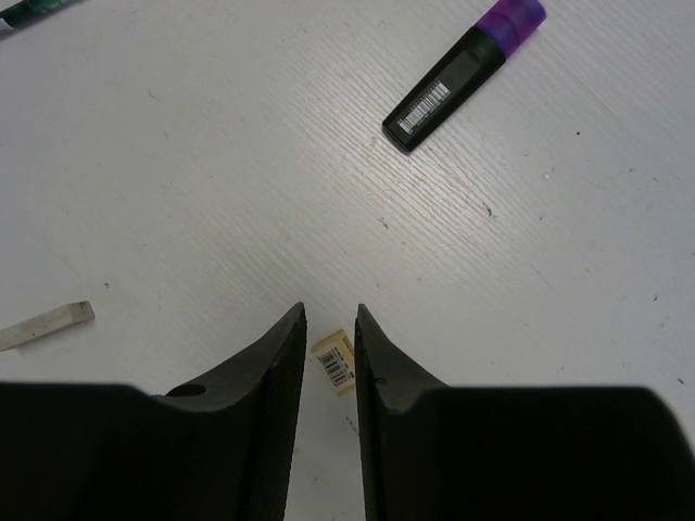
[request] Say how far the tool tip is from the purple marker seen at (x=489, y=43). Report lengths in centimeters. Tell me briefly.
[reply] 18.1 cm.
